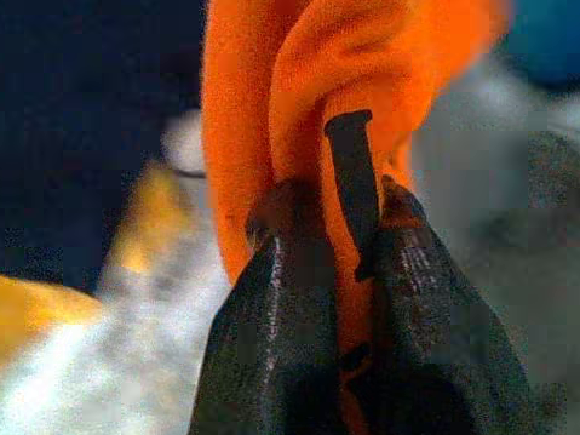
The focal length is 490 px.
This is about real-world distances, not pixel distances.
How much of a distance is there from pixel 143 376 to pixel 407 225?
81.0 cm

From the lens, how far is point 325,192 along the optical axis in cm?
7.4

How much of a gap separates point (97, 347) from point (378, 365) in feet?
2.793

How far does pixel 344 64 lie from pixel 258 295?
36 mm

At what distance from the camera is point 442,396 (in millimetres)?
58

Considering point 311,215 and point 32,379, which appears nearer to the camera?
point 311,215

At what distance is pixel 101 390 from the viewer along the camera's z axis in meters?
0.787

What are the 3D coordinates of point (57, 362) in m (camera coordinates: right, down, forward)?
(-0.378, 0.235, 0.815)

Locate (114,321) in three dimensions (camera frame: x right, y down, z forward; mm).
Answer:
(-301, 177, 855)

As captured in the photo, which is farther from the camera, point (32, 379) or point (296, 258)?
point (32, 379)

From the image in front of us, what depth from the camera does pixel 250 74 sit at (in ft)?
0.298

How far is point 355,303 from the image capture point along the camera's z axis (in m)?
0.072

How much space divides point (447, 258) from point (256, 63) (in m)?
0.049

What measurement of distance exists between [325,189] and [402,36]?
0.026 m

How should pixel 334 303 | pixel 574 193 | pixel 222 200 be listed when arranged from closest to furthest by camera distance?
pixel 334 303 → pixel 222 200 → pixel 574 193

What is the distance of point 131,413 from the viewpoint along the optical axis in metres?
0.768

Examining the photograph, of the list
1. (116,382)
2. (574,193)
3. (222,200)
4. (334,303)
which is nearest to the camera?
(334,303)

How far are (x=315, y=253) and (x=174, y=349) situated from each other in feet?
2.655

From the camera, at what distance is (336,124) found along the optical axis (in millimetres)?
73

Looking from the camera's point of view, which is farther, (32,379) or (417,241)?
(32,379)

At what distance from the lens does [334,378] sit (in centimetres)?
6.2

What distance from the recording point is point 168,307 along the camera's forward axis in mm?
869

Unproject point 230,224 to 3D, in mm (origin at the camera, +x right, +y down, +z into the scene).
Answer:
(-13, 1, 104)
